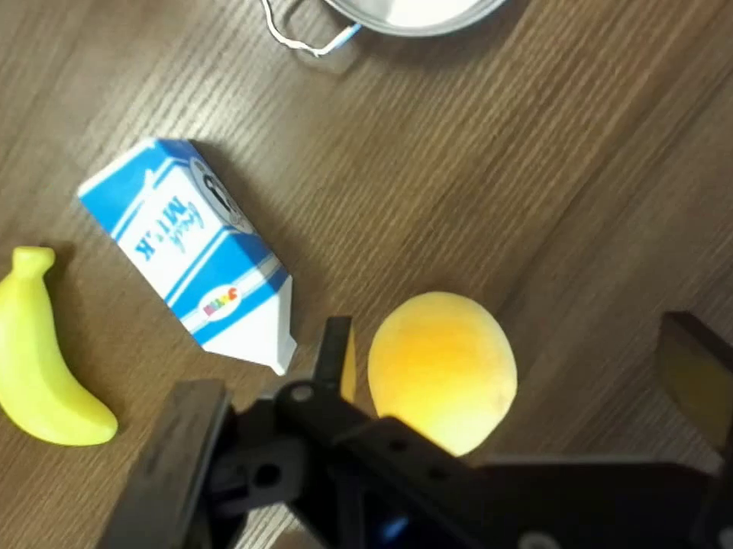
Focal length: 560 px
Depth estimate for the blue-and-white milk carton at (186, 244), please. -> 22.1 centimetres
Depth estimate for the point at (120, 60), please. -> 25.2 centimetres
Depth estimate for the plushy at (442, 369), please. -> 20.4 centimetres
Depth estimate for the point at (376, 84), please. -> 24.3 centimetres
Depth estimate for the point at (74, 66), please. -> 25.4 centimetres
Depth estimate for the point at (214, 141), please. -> 25.5 centimetres
